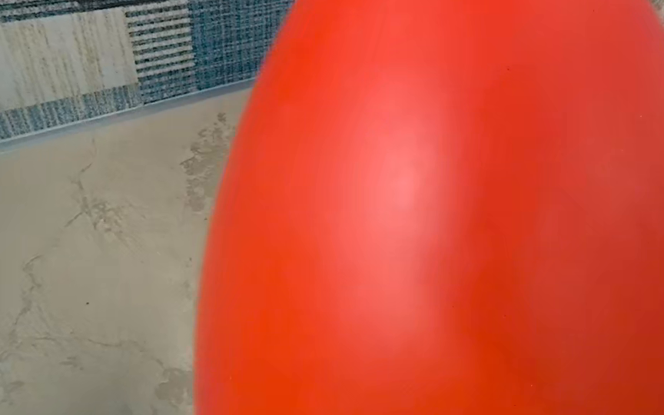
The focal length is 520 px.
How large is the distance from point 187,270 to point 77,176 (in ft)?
0.56

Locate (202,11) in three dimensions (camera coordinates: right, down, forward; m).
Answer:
(-0.164, -0.244, 0.725)

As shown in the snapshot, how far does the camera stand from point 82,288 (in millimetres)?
582

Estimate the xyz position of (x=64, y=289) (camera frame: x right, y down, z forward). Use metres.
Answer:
(-0.229, 0.061, 0.581)

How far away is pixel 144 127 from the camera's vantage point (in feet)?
2.31

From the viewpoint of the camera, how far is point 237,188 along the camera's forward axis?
0.07 metres

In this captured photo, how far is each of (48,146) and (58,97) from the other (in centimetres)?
8.4

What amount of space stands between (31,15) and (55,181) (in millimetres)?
173

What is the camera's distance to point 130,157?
0.68m

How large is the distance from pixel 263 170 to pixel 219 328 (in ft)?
0.06

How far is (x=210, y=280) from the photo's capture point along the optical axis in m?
0.07

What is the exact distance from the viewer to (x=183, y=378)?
533mm

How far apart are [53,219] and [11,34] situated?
0.20 meters

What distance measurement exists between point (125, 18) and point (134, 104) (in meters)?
0.13

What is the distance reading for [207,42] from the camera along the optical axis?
2.501 ft

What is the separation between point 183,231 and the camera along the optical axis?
2.028 feet

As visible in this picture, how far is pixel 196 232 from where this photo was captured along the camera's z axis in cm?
61.8

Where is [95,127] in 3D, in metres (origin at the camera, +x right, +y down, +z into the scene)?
(-0.263, -0.096, 0.702)
